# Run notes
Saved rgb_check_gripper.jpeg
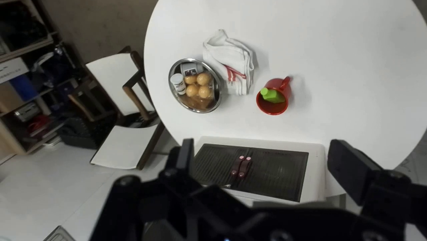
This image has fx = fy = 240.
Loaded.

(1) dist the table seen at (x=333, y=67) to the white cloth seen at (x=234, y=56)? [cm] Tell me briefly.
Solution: approx 28 cm
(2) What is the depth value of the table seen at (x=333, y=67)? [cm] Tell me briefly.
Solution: Somewhere near 68 cm.
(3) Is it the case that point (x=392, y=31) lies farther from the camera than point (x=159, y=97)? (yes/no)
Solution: no
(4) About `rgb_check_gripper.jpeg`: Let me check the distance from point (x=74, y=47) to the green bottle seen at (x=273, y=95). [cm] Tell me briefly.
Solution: Close to 216 cm.
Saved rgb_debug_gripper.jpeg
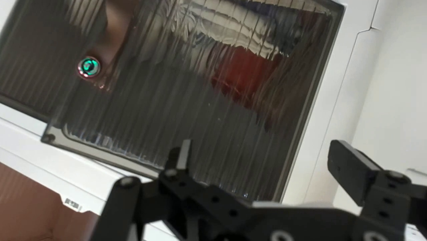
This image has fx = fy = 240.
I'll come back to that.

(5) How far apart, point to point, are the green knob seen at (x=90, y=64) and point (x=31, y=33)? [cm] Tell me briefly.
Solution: The distance is about 11 cm.
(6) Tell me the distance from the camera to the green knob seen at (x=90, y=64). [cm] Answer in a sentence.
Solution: The camera is 28 cm from the green knob seen at (x=90, y=64).
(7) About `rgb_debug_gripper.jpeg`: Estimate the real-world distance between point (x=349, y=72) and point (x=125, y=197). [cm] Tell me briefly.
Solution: I'd say 22 cm.
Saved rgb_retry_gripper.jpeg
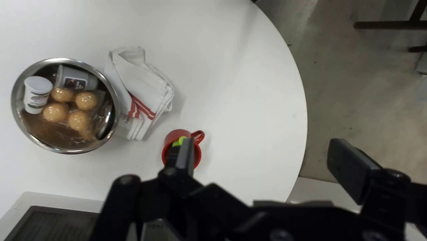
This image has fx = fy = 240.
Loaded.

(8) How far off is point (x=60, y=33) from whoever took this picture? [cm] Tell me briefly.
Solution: About 52 cm from the camera.
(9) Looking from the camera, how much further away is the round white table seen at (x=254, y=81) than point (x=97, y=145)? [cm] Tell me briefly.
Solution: Roughly 11 cm.
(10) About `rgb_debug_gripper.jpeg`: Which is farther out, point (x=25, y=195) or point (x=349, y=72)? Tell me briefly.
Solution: Point (x=25, y=195) lies farther out.
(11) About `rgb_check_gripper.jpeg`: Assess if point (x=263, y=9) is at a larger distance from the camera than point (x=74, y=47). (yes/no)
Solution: no
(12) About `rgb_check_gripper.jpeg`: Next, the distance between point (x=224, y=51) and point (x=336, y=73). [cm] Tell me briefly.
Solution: My estimate is 32 cm.
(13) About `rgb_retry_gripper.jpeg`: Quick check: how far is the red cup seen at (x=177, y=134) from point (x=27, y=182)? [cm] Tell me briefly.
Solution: roughly 38 cm
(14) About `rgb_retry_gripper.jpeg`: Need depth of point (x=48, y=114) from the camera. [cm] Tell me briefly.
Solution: 49 cm.
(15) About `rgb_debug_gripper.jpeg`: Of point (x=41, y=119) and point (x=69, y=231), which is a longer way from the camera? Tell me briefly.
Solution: Farther: point (x=69, y=231)
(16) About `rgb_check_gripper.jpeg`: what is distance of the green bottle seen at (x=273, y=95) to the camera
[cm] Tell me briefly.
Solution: Roughly 71 cm.
